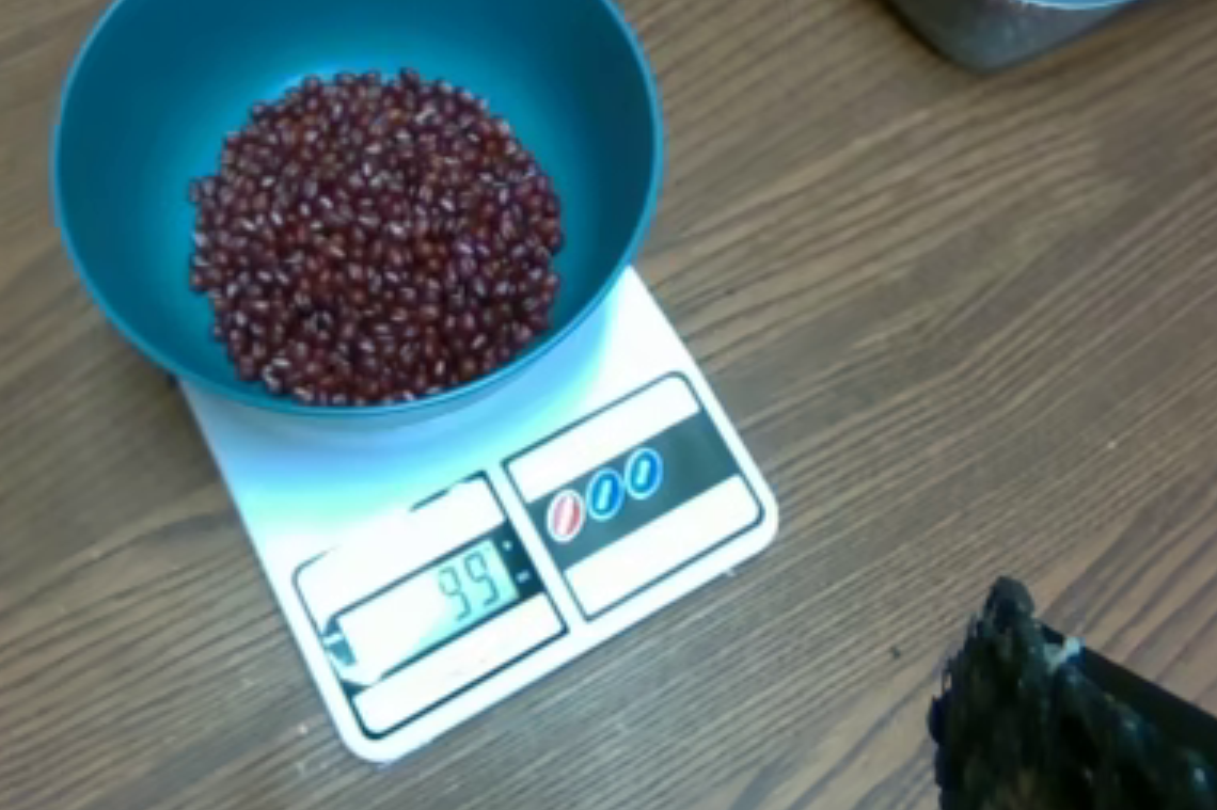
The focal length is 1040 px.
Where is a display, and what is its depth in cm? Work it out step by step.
Pixel: (453, 593)
Edge pixels: (349, 651), (504, 568)
Size in the image = sqrt((504 - 349)^2 + (651 - 568)^2) = 176 px
Actual size ≈ 5.3 cm
Depth = focal length * actual size / size in the image = 1040 * 5.3 / 176 = 31.3 cm
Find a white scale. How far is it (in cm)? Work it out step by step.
Pixel: (481, 533)
Edge pixels: (270, 583), (702, 379)
Size in the image = sqrt((702 - 270)^2 + (583 - 379)^2) = 478 px
Actual size ≈ 15.3 cm
Depth = focal length * actual size / size in the image = 1040 * 15.3 / 478 = 33.3 cm
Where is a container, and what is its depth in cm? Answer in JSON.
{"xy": [994, 1], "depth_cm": 37.5}
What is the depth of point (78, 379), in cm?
36.7
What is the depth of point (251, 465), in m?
0.333
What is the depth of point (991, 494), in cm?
35.2
